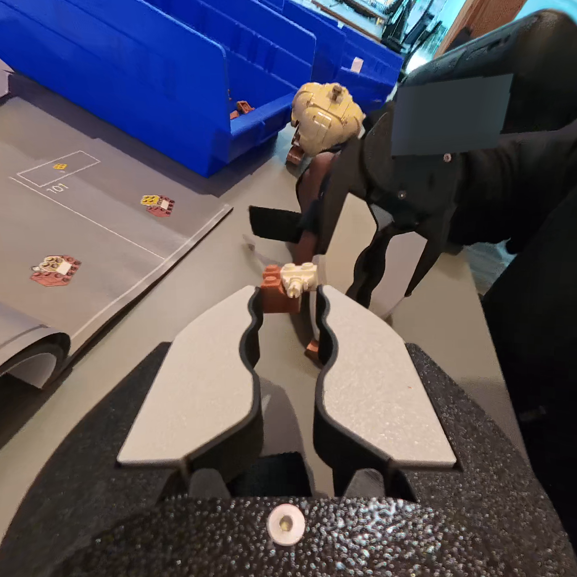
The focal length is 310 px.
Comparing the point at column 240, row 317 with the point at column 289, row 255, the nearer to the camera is the point at column 240, row 317.
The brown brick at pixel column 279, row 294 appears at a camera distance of 130 mm.
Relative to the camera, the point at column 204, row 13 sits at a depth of 394 mm.
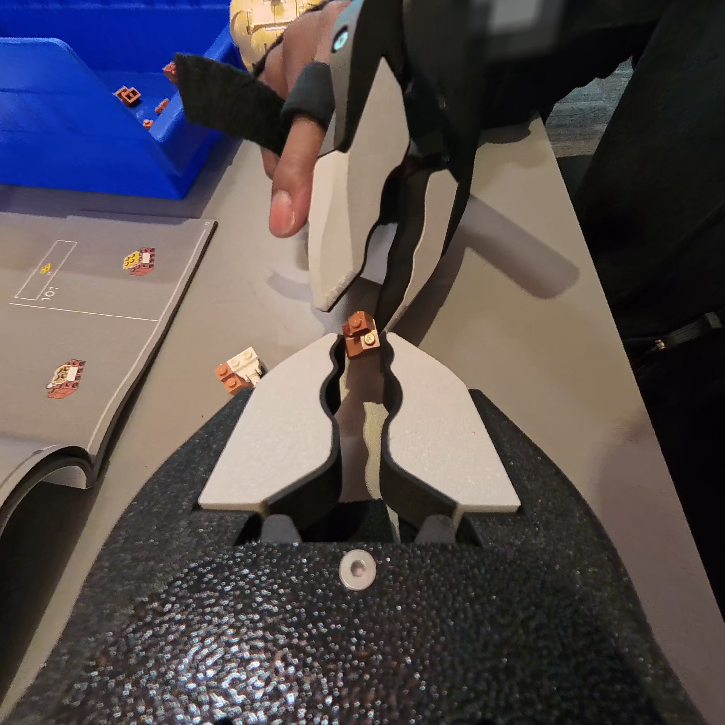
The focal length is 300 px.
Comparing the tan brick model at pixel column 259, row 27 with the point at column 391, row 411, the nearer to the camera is the point at column 391, row 411.
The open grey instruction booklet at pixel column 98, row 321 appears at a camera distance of 203 mm.
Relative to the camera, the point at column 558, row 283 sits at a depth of 201 mm.
